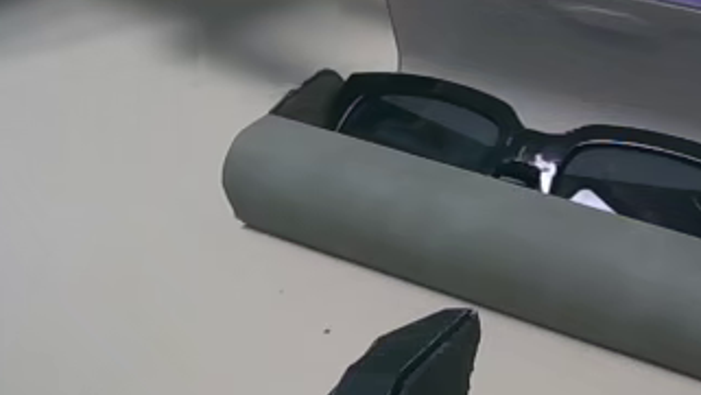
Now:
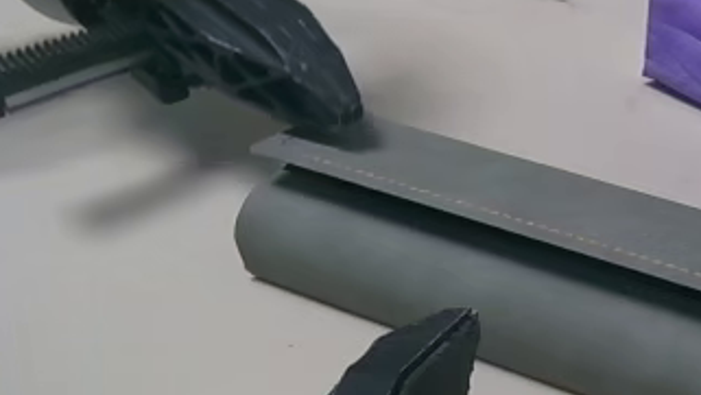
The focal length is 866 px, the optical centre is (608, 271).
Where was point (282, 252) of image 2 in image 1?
[270, 197]
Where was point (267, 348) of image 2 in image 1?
[255, 295]
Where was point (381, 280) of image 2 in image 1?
[368, 224]
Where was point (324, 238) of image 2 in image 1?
[310, 183]
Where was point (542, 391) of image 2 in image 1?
[535, 335]
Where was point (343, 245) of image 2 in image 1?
[330, 189]
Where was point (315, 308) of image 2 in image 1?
[304, 255]
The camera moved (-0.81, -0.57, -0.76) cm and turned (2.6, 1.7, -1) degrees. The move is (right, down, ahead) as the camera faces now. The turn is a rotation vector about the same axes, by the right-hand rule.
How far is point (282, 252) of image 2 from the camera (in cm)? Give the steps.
Same point in image 1: (270, 197)
Lens distortion: small
Corrected for the turn = (270, 197) rotated by (-2.6, -1.7, 1) degrees = (242, 230)
Disparity in x = 242 - 282 = -40 px
Pixels from centre = 242 - 608 = -366 px
Depth = (focal length × move right - pixels from centre × move ahead) / disparity = (866 × (-0.81) - (-366) × (-0.76)) / (-40) = (-701.46 - 278.16) / (-40) = -979.62 / (-40) = 24.5 cm
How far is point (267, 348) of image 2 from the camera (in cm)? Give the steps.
Same point in image 1: (255, 295)
Lens distortion: small
Corrected for the turn = (255, 295) rotated by (-2.6, -1.7, 1) degrees = (223, 328)
Disparity in x = 223 - 267 = -44 px
Pixels from centre = 223 - 608 = -385 px
Depth = (focal length × move right - pixels from centre × move ahead) / disparity = (866 × (-0.81) - (-385) × (-0.76)) / (-44) = (-701.46 - 292.6) / (-44) = -994.06 / (-44) = 22.6 cm
